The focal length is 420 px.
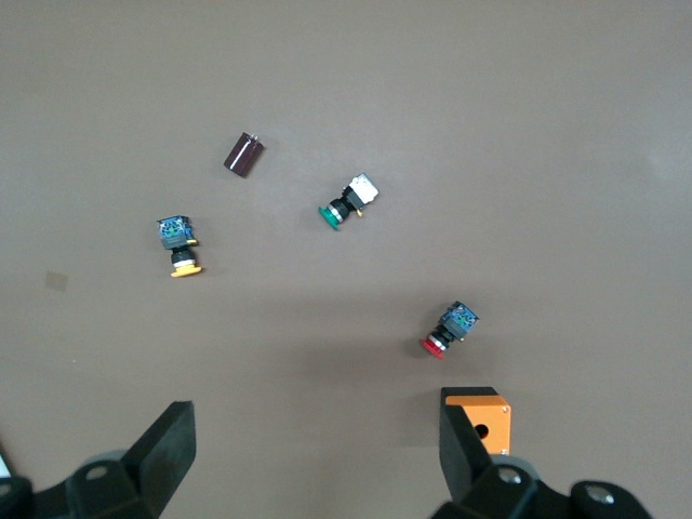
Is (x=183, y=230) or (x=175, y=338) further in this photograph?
(x=175, y=338)

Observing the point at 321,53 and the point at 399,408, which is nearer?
the point at 321,53

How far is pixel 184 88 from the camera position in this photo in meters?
0.56

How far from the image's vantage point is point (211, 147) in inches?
22.17

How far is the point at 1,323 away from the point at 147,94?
38.4 centimetres

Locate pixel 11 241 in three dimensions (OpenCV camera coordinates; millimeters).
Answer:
(-469, -27, 575)

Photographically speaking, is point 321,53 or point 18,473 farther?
point 18,473

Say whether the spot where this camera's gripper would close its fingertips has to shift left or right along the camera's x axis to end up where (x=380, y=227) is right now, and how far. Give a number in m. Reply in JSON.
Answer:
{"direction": "right", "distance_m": 0.054}

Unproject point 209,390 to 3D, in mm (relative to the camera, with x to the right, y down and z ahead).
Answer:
(-200, 185, 596)

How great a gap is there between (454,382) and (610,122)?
414mm

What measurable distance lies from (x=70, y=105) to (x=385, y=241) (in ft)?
1.52

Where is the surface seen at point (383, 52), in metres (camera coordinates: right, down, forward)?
(0.046, -0.276, 0.551)

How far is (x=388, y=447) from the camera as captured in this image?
0.60 meters

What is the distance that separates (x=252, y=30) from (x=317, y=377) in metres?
0.48

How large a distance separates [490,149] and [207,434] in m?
0.56

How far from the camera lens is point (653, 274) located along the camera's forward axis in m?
0.58

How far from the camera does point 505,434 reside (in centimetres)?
53.9

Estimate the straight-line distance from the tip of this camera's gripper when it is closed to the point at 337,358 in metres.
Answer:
0.43

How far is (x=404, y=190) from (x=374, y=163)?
5.5 centimetres

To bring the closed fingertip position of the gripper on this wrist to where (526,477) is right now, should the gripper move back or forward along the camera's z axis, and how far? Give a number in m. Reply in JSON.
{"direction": "back", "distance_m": 0.060}

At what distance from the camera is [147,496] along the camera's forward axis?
0.12 metres

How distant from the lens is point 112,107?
1.830 ft

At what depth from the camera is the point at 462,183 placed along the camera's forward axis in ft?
1.86

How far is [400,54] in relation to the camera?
55.1cm

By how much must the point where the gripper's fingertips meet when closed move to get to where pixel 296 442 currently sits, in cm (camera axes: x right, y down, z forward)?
(-6.4, 20.3, 44.0)
